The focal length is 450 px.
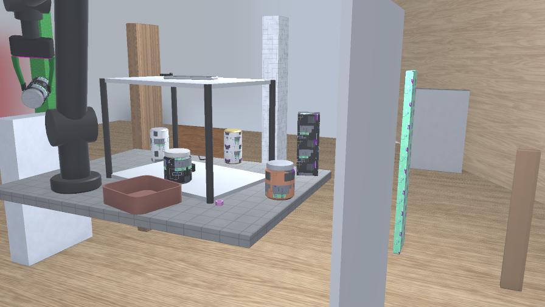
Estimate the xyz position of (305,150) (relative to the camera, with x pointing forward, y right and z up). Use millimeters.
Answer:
(1468, 109, 9)

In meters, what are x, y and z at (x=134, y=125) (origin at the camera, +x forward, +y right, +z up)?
(2.605, -0.801, 0.161)

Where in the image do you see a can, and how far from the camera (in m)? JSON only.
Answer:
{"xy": [159, 143], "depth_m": 1.623}

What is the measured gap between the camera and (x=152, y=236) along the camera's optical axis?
2.663 meters

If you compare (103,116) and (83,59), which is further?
(103,116)

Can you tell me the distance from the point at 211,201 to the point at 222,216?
0.105 metres

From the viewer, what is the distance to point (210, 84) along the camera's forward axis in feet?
3.722

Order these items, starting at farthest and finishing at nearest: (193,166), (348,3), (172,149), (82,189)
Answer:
(193,166) > (172,149) > (82,189) > (348,3)

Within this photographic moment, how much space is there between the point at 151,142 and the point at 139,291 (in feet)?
2.621

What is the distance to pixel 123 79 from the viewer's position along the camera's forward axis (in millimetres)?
1319

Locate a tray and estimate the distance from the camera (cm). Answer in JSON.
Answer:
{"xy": [140, 189], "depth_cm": 129.1}

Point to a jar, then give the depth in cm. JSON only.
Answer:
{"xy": [177, 165], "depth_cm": 130.8}

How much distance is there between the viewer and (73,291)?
203.8 centimetres

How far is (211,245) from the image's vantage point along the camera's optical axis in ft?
8.369

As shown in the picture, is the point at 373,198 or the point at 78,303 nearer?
the point at 373,198

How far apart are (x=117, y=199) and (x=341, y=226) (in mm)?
593

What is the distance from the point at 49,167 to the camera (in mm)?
2325

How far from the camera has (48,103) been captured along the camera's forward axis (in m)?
2.461

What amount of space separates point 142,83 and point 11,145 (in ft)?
4.088

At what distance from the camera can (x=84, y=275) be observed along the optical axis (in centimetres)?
218.5
